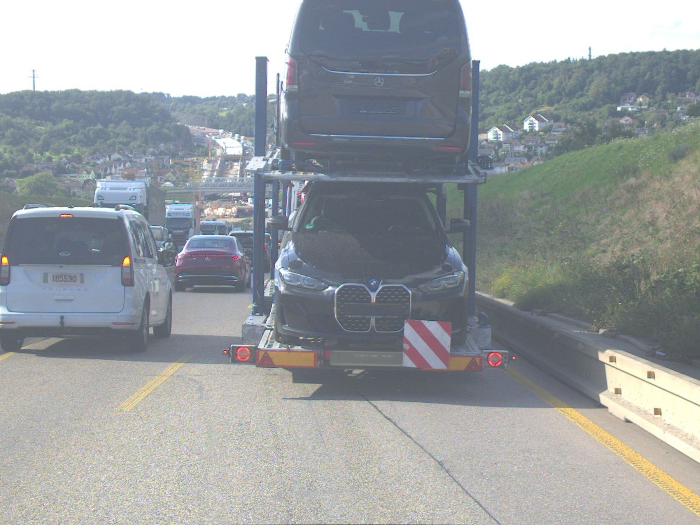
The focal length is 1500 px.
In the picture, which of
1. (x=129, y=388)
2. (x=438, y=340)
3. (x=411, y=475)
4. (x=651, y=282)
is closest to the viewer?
(x=411, y=475)

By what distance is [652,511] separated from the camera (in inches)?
325

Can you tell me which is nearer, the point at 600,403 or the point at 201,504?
the point at 201,504

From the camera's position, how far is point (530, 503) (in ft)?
28.0

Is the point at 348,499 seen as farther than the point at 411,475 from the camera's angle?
No

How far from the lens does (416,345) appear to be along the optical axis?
15.0 metres

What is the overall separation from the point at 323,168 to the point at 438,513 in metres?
6.81

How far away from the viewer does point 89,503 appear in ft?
27.6

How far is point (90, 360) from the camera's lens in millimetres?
17481

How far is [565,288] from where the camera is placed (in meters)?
30.6

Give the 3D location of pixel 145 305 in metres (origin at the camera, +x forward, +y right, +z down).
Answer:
(17.89, -2.45, 0.51)

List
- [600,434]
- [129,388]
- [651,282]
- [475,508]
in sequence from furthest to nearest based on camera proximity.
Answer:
[651,282], [129,388], [600,434], [475,508]

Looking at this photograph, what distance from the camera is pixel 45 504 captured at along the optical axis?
329 inches

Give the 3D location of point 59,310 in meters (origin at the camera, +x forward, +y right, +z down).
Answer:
(17.70, -3.43, 0.57)

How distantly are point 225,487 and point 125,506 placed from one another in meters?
0.82

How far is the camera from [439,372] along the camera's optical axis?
13190 millimetres

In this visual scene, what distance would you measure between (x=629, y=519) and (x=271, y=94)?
31.5ft

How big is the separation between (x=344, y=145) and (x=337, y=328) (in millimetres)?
1722

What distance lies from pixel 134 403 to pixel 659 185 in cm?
4272

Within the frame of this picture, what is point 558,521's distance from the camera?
787 cm

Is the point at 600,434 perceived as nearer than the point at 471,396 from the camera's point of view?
Yes

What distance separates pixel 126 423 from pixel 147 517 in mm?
3896

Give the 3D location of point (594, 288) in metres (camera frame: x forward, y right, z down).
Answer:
(29.57, 4.82, 0.51)
